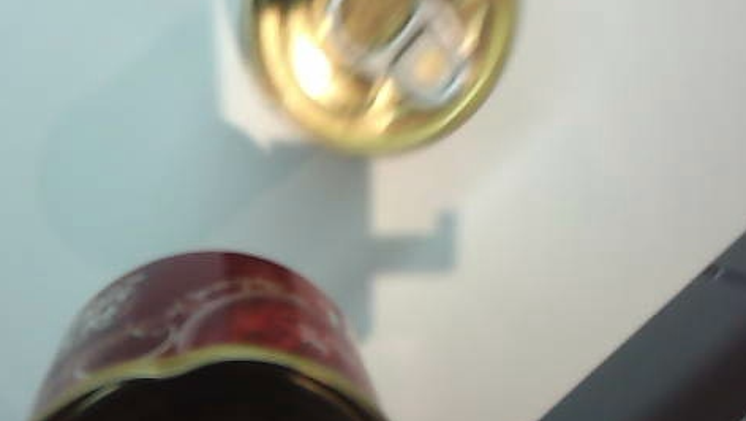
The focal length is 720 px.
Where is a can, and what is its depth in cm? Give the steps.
Location: (378, 15)
Endpoints: (245, 7), (514, 7)
Apparent size = 514 - 245 = 269 px
True size ≈ 5.3 cm
Distance from the camera = focal length · true size / apparent size = 720 · 5.3 / 269 = 14.2 cm
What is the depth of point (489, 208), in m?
0.23
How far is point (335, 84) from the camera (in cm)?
14.4
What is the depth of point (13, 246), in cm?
21.8
